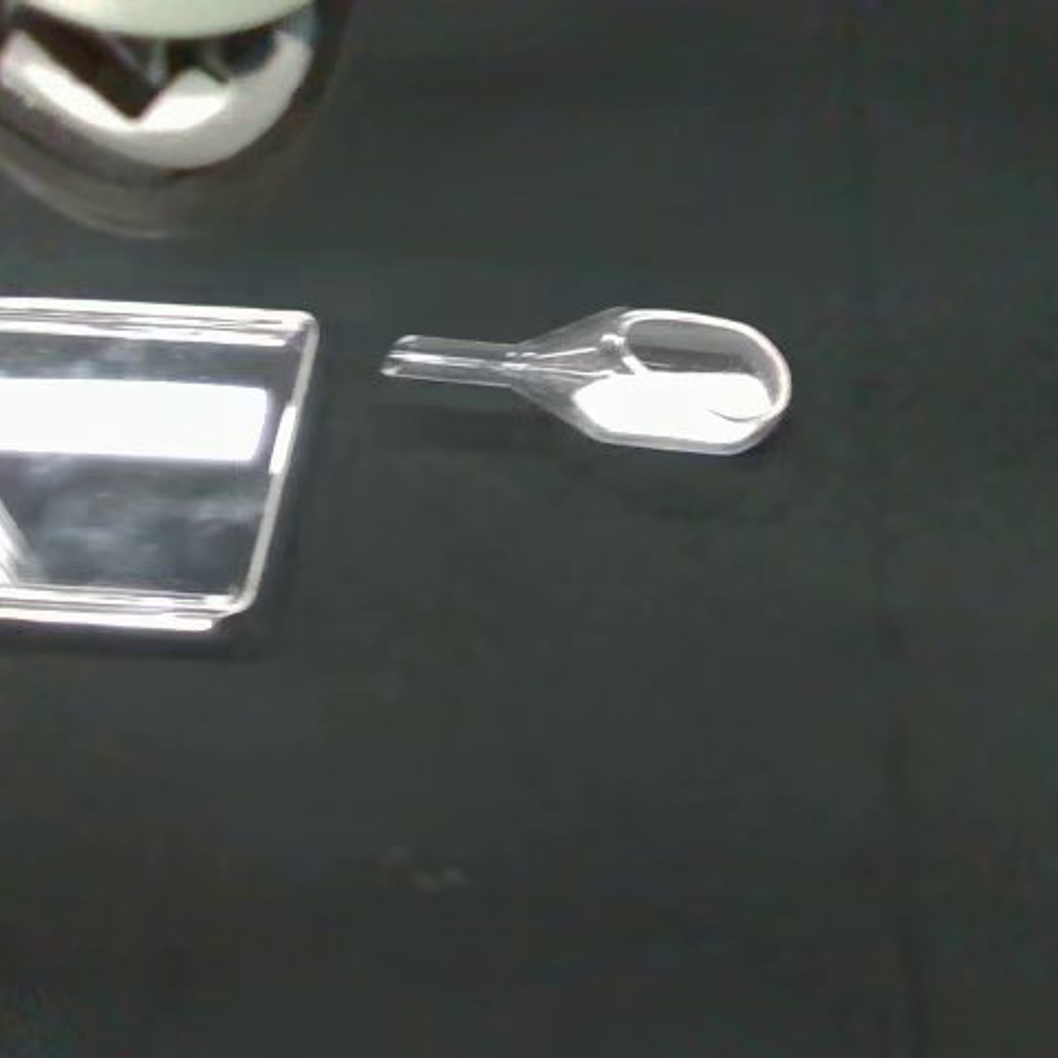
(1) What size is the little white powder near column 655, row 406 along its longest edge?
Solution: 5.1 cm.
